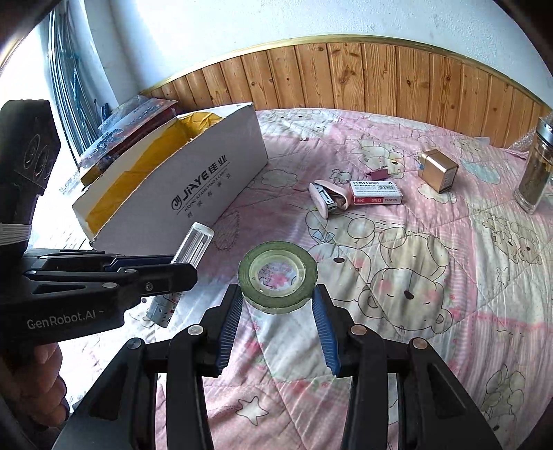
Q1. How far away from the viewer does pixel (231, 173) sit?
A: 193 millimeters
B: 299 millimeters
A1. B

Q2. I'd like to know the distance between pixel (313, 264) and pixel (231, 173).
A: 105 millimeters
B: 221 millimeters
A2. B

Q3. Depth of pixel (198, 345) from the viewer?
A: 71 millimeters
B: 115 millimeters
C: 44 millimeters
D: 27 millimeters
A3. A

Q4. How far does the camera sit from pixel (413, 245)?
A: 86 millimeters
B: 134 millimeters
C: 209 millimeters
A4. C

